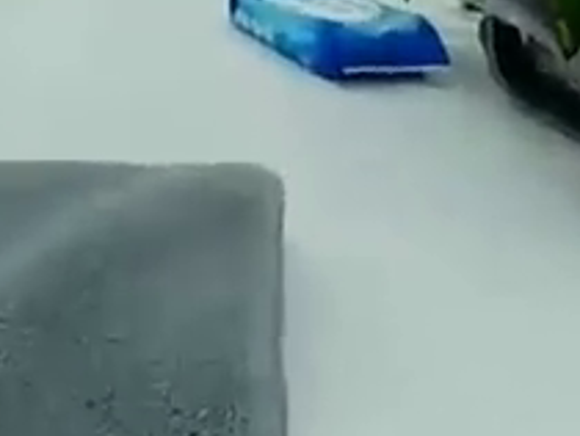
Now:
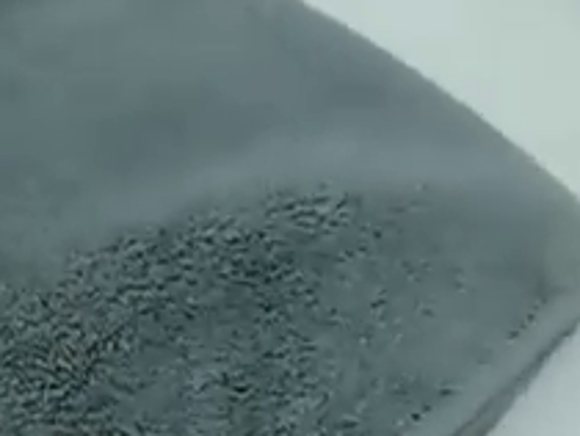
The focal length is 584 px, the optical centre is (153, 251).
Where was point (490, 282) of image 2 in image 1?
out of view
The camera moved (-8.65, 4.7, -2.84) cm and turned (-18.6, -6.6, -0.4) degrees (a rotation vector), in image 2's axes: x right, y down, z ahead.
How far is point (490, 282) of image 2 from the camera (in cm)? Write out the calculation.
In image 1: out of view, so can't triangulate
Estimated depth: about 13.5 cm
